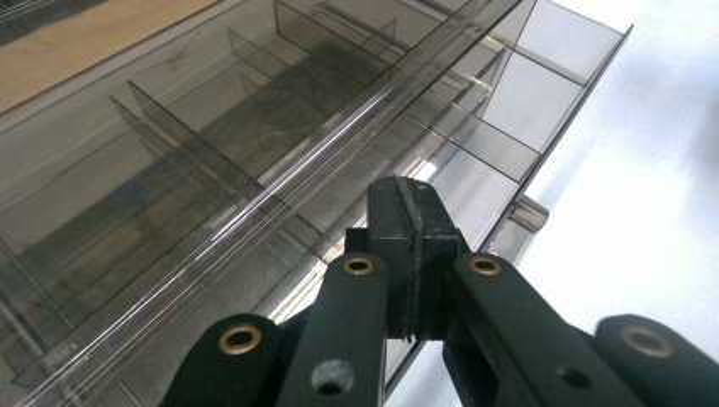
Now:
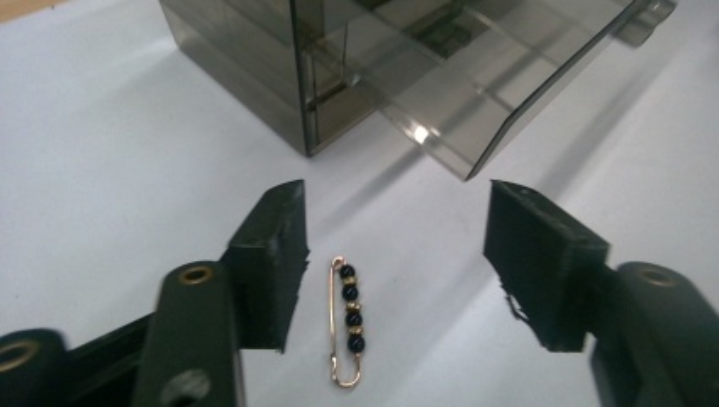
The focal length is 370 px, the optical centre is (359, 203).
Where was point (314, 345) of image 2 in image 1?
out of view
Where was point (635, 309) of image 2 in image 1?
on the gripper
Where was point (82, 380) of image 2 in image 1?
on the gripper
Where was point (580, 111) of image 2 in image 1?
hidden
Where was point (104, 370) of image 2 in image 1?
on the gripper
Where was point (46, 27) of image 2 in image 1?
out of view
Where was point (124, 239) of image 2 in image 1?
out of view
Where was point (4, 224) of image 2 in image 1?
out of view
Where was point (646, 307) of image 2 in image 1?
on the gripper
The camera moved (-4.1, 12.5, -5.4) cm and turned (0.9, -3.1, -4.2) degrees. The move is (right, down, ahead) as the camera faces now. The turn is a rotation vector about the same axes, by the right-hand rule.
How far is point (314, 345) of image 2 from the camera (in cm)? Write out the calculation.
In image 1: out of view, so can't triangulate
Depth: about 15.4 cm
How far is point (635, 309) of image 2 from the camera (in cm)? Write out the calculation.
In image 1: it moves with the camera, so can't triangulate
Depth: about 5.7 cm
